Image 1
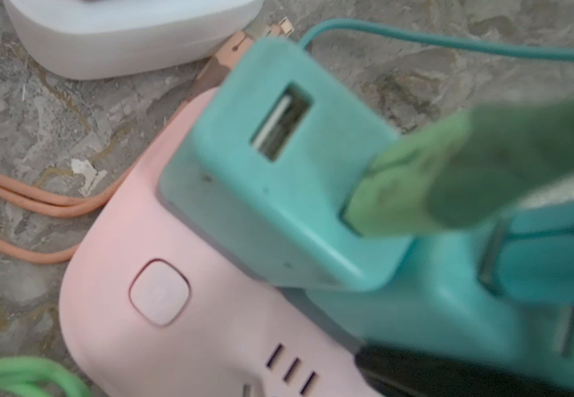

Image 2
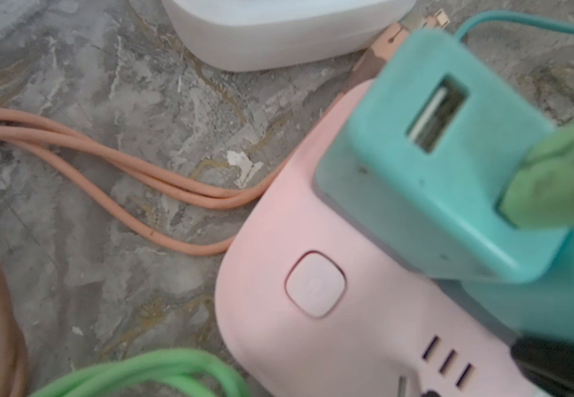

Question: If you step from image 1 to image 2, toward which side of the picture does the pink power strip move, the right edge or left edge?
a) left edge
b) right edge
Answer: b)

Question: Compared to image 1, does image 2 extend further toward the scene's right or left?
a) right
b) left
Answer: b)

